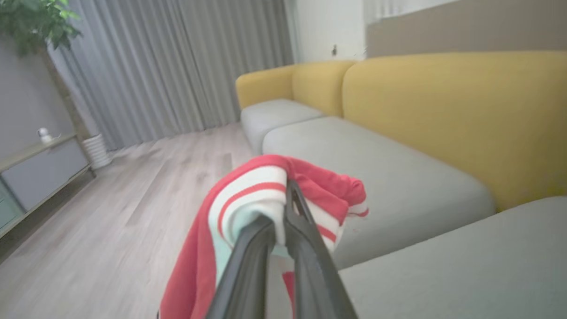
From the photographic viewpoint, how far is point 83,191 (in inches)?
81.43

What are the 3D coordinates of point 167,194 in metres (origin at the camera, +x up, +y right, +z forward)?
(-0.270, -0.895, 1.719)

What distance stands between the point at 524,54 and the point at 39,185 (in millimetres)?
2826

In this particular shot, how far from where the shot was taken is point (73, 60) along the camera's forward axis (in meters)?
2.845

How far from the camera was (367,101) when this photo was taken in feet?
4.340

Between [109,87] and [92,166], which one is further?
[109,87]

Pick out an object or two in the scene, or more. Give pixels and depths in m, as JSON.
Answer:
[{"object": "grey curtain", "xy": [165, 60], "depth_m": 3.123}, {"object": "yellow backrest", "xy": [446, 111], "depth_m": 0.828}]

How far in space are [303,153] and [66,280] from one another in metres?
1.345

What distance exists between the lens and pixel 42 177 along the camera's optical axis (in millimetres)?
1670

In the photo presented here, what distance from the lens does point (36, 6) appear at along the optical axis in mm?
1935

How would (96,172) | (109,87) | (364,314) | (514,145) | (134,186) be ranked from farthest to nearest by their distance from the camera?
1. (109,87)
2. (96,172)
3. (134,186)
4. (514,145)
5. (364,314)

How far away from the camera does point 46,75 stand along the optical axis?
2387 millimetres

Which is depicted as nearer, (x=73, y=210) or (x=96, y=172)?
(x=73, y=210)

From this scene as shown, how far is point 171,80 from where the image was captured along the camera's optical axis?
126.58 inches

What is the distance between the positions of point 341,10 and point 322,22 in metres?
0.429

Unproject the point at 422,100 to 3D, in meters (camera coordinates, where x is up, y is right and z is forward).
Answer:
(0.239, 0.558, 0.928)

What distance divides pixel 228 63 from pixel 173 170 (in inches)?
75.01

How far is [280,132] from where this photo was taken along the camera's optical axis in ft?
4.663
